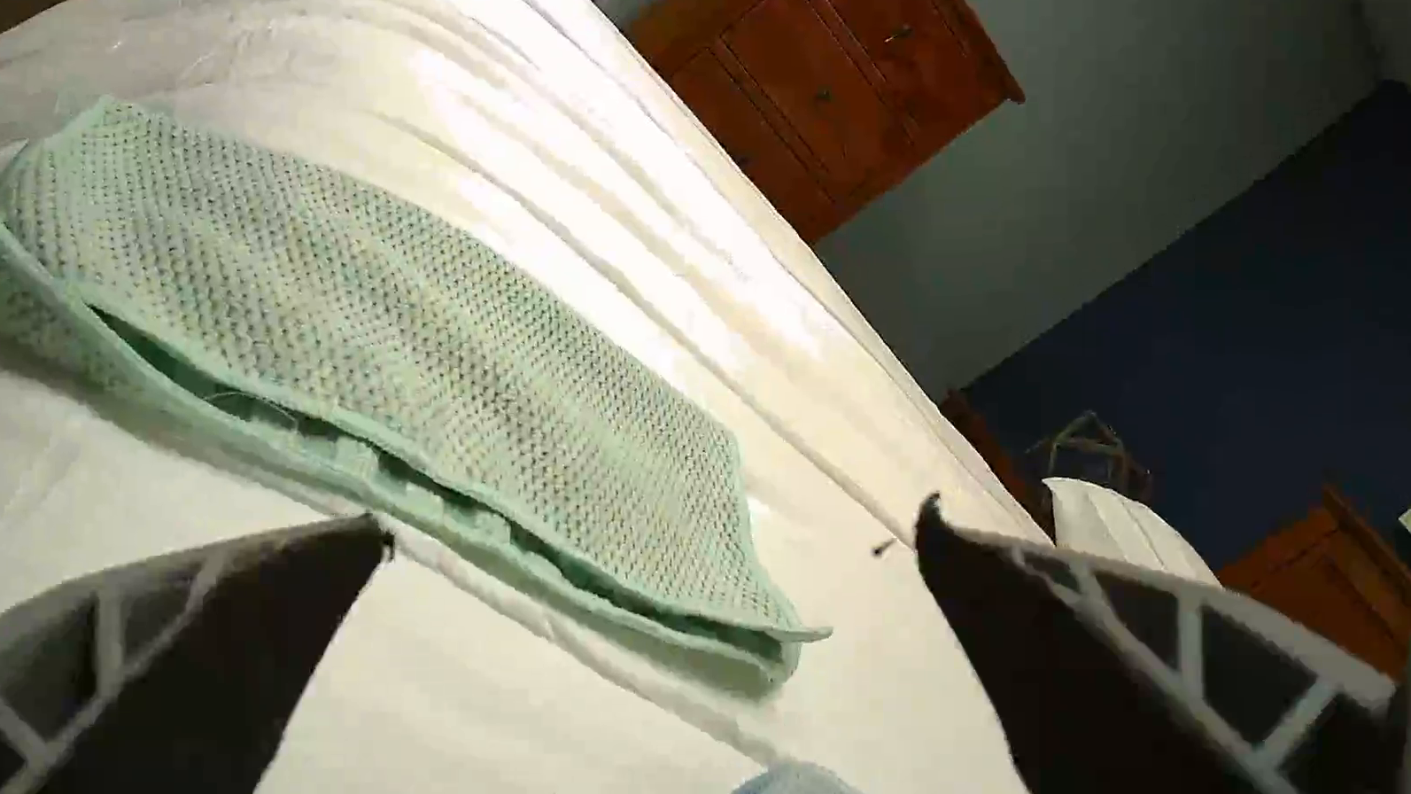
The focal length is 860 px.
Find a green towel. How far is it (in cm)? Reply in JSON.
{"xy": [235, 287], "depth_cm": 21.6}
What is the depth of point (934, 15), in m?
1.80
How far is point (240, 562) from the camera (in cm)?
8.7
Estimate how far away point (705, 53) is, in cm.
181.8
